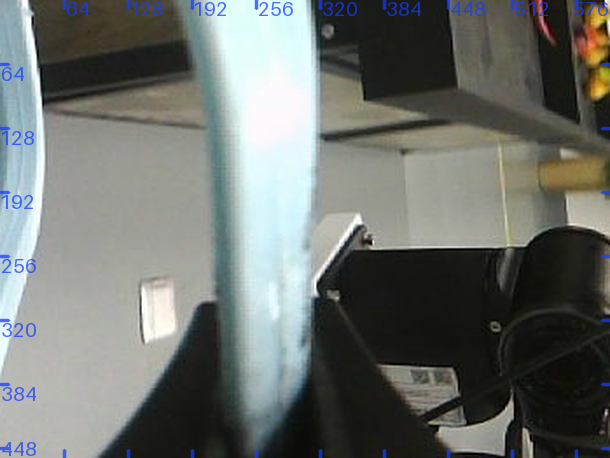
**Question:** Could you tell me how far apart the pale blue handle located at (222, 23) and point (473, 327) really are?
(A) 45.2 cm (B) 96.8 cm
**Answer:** A

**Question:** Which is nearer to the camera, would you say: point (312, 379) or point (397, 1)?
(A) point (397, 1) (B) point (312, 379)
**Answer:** B

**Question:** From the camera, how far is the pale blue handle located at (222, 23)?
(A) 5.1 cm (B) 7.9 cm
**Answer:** B

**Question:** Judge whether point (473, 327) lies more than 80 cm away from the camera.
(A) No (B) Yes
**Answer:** A

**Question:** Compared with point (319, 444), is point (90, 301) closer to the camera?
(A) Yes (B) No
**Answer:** B

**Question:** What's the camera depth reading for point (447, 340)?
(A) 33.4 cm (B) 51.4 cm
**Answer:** B

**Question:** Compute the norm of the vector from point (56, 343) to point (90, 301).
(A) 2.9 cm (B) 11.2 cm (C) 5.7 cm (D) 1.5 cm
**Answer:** B

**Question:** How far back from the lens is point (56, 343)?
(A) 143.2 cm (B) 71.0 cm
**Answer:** A

